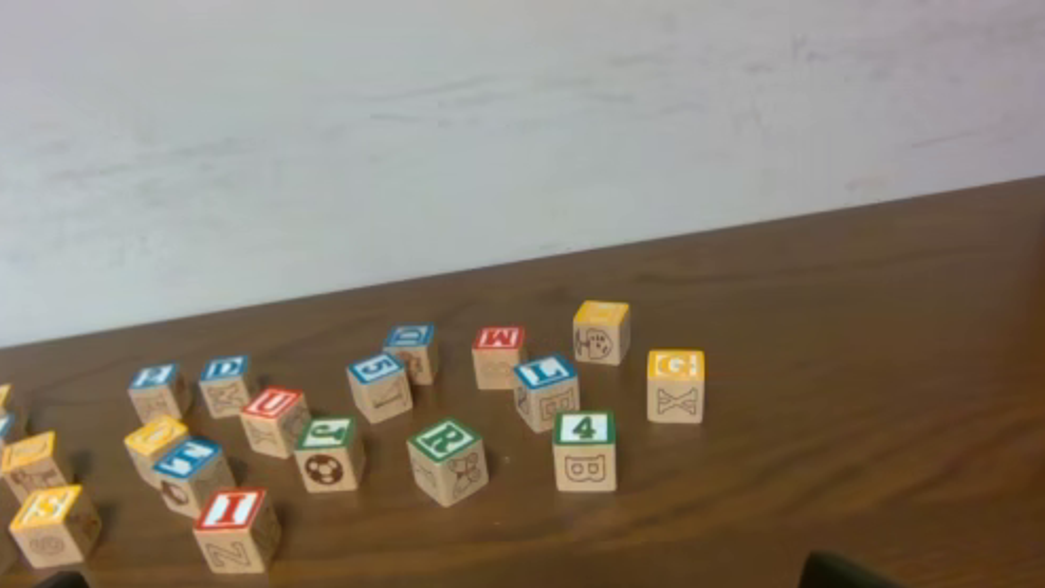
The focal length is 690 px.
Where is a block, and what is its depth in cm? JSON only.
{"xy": [449, 466], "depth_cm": 34.8}
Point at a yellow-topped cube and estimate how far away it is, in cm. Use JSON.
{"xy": [603, 316], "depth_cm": 44.6}
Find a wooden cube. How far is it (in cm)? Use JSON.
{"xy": [53, 527], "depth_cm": 35.4}
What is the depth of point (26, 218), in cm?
58.3
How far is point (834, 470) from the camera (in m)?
0.336
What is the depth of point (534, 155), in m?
0.570
